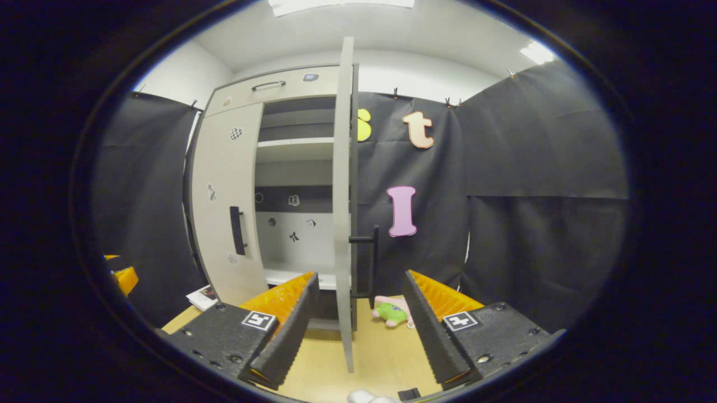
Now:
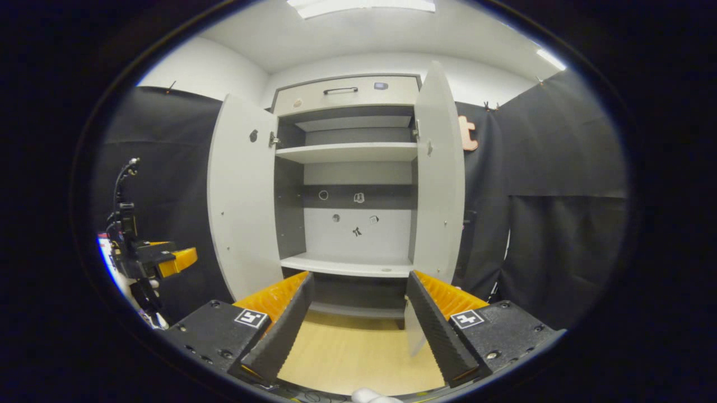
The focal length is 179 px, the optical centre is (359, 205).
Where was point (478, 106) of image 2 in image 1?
[438, 102]
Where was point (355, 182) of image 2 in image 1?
[290, 183]
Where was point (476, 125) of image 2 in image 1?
[434, 122]
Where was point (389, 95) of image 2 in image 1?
[319, 86]
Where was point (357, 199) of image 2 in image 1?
[291, 202]
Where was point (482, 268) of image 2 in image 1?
[440, 273]
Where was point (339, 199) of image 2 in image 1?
[274, 202]
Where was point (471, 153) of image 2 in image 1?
[426, 150]
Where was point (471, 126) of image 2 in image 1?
[428, 123]
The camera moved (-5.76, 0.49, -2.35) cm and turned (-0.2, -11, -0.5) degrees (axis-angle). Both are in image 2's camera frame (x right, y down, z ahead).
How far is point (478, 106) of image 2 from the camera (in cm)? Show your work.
In image 1: (438, 102)
Lens distortion: too large to triangulate
Depth by eye ≈ 38.2 cm
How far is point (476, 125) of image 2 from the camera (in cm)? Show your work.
In image 1: (434, 122)
Lens distortion: too large to triangulate
Depth by eye ≈ 38.3 cm
